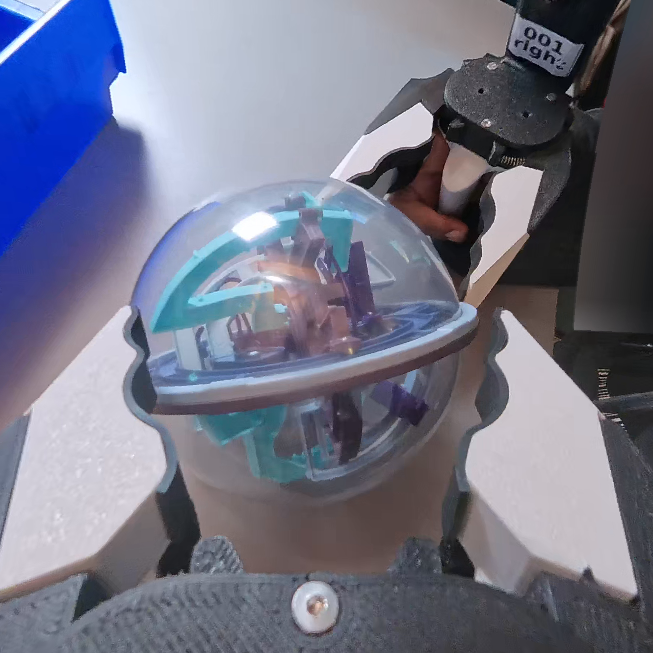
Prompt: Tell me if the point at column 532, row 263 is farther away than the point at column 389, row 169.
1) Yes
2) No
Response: 1

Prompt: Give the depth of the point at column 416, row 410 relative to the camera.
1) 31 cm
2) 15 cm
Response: 2

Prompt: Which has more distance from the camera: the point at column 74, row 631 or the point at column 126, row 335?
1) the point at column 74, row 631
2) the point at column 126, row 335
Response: 2

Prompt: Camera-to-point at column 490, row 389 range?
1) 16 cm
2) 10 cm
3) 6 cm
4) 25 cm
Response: 2

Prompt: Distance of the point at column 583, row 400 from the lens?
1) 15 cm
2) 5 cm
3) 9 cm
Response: 3

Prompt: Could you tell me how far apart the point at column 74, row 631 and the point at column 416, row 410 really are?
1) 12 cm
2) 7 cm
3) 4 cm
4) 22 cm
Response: 1

